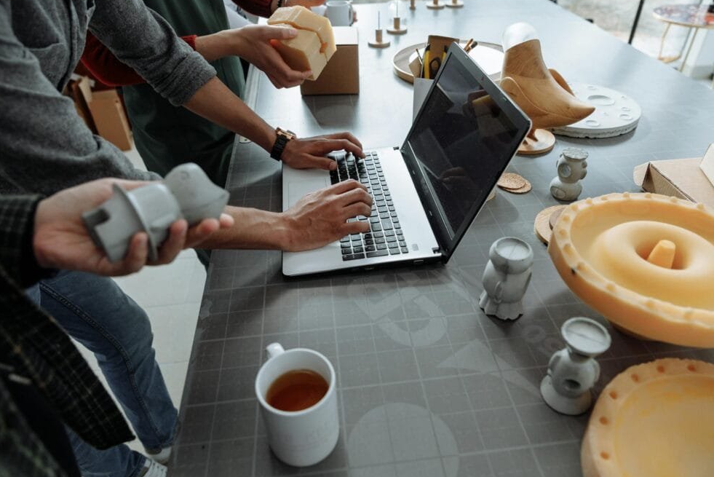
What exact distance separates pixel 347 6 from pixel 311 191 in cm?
105

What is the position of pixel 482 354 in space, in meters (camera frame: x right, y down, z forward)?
(0.19, 0.17, 0.67)

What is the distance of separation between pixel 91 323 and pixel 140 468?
42 centimetres

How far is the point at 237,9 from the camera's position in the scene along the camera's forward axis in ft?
7.26

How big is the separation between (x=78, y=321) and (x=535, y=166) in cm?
110

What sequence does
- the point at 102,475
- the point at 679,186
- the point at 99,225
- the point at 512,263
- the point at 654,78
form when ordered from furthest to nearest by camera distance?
the point at 654,78
the point at 102,475
the point at 679,186
the point at 512,263
the point at 99,225

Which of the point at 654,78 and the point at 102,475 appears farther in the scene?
the point at 654,78

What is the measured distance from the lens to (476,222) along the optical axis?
0.92 metres

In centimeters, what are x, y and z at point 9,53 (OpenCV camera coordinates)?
(-41, -22, 54)

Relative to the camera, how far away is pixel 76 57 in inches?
30.2

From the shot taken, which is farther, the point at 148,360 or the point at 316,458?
the point at 148,360

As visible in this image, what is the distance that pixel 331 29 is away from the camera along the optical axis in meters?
1.15

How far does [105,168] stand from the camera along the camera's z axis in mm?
618

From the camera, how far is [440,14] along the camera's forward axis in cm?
203

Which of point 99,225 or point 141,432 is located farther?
point 141,432

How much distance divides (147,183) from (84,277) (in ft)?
2.04

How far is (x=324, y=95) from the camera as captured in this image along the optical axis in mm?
1444

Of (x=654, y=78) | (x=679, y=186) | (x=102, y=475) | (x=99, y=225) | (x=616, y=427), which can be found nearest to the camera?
(x=99, y=225)

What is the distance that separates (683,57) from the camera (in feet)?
10.4

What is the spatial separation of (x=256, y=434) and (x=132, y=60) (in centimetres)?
81

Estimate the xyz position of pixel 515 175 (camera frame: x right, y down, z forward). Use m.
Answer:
(0.36, -0.14, 1.03)

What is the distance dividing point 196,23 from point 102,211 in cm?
100

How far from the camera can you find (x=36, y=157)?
57cm
